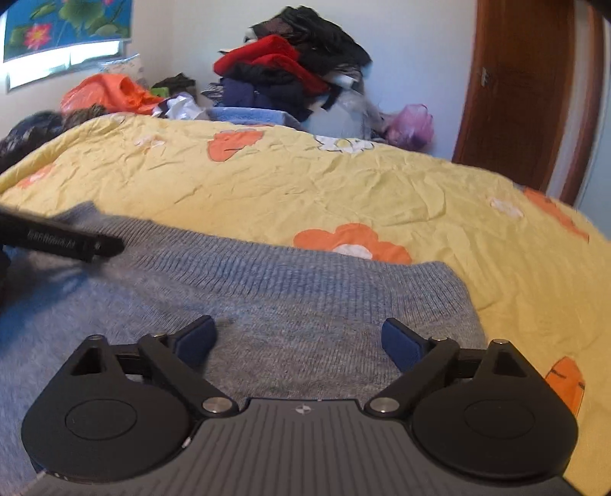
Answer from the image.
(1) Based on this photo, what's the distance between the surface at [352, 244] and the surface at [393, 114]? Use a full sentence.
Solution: Going straight from the surface at [352, 244] to the surface at [393, 114] covers 182.0 cm.
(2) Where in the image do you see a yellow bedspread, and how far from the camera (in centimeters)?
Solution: [343, 183], 33.4 cm
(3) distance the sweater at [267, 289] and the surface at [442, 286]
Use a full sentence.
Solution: The segment joining the sweater at [267, 289] and the surface at [442, 286] has a length of 11.7 cm.
